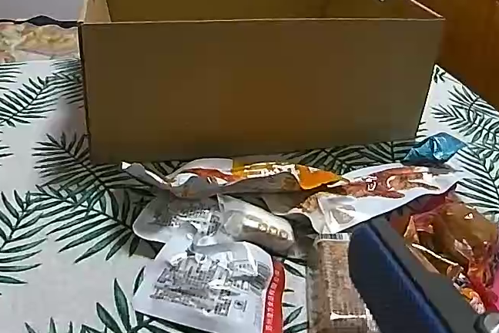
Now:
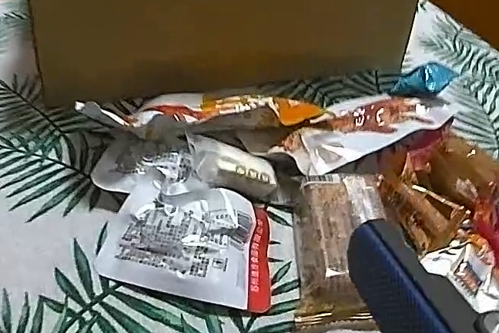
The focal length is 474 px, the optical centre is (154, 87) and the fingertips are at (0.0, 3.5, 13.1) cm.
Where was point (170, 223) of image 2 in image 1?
[199, 269]
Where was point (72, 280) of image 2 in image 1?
[111, 314]
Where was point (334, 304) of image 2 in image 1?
out of view
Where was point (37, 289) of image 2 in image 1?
[80, 319]
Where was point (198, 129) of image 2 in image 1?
[227, 190]
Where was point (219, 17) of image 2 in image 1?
[252, 91]
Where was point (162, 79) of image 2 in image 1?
[197, 144]
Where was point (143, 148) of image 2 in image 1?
[179, 205]
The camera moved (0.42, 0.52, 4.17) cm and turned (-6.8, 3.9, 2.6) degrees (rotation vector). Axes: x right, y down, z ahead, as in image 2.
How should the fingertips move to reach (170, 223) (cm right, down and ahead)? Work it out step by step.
Same point in image 1: (199, 269)
Lens distortion: too large to triangulate
Depth ≈ 22.5 cm
Right of the camera = (x - centre x) × depth / focal length = (170 - 154) × 22.5 / 474 = 0.8 cm
Down from the camera = (y - centre y) × depth / focal length = (223 - 87) × 22.5 / 474 = 6.5 cm
From the fingertips = (right, down, depth) - fingertips = (0.8, 6.5, 22.5) - (0.0, 3.5, 13.1) = (0.8, 3.0, 9.4) cm
Between the fingers? no
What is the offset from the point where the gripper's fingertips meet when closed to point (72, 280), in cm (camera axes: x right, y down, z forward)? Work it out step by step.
Same point in image 1: (111, 314)
Lens distortion: too large to triangulate
Depth ≈ 21.9 cm
Right of the camera ≈ -4.1 cm
Down from the camera ≈ 9.6 cm
From the fingertips = (right, down, depth) - fingertips = (-4.1, 9.6, 21.9) - (0.0, 3.5, 13.1) = (-4.1, 6.1, 8.8) cm
Between the fingers? no
